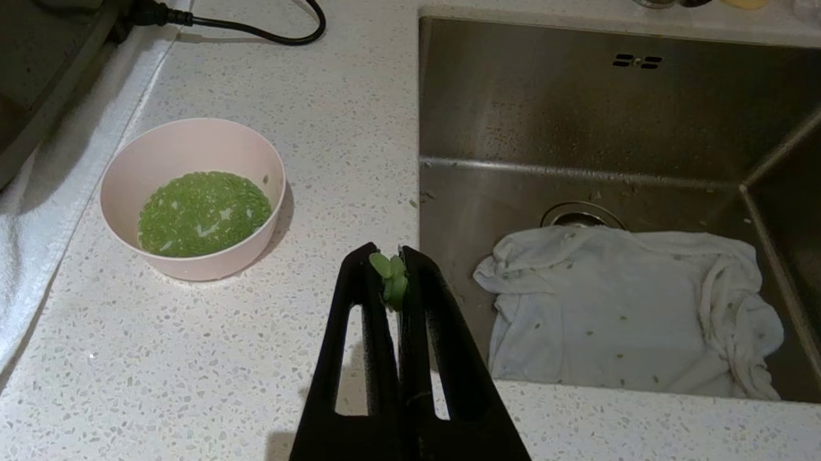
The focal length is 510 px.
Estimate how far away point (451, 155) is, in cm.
64.8
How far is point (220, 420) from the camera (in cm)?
29.5
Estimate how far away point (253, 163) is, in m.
0.361
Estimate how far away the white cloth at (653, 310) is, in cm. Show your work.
Actual size ≈ 29.8 cm
Endpoints: (497, 298), (779, 320)
Size in the image = √((779 − 497)² + (320 − 298)²) = 283 px
Depth = focal length × actual size ÷ size in the image = 510 × 29.8 ÷ 283 = 53.7 cm
